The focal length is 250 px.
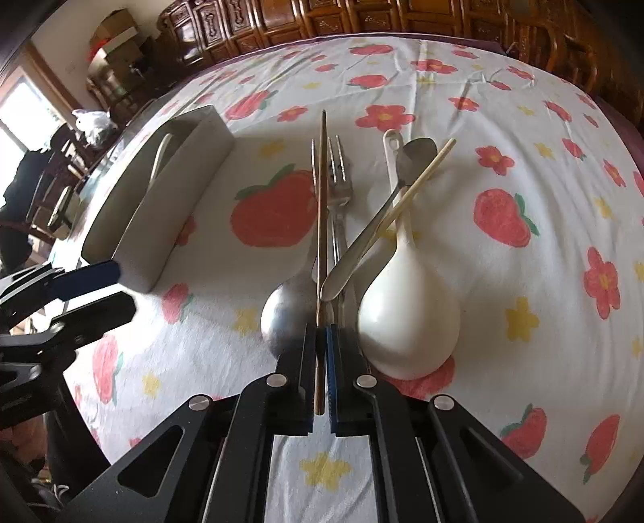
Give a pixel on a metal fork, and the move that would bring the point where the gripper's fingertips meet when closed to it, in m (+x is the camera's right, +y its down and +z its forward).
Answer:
(338,185), offset (0.012, -0.099, 0.044)

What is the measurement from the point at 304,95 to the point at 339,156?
0.489 ft

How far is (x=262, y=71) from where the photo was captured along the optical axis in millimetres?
354

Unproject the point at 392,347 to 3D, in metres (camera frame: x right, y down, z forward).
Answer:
(0.034, 0.036, 0.109)

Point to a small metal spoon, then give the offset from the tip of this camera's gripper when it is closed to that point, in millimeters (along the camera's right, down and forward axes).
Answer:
[362, 249], offset (23, -49, 12)

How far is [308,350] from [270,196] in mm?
136

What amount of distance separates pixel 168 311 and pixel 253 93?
33.7 centimetres

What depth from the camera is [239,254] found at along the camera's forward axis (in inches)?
6.94

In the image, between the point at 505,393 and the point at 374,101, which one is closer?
the point at 505,393

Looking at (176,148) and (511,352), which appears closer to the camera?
(511,352)

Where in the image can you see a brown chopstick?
[322, 209]

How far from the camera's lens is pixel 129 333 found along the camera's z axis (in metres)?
0.180

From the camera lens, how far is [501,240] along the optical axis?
129 millimetres

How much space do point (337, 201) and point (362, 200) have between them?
0.69 inches

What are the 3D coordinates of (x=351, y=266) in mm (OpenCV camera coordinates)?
(17, -3, 137)

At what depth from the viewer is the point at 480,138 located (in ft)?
0.540

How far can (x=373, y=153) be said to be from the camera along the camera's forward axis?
0.602 ft

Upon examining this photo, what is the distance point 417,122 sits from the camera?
0.188m

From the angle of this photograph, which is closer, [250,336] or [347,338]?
[347,338]

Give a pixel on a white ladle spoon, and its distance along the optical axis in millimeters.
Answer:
[409,322], 107 millimeters

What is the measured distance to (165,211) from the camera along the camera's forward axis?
18.5 centimetres

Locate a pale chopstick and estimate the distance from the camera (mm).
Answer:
[418,180], 151 mm
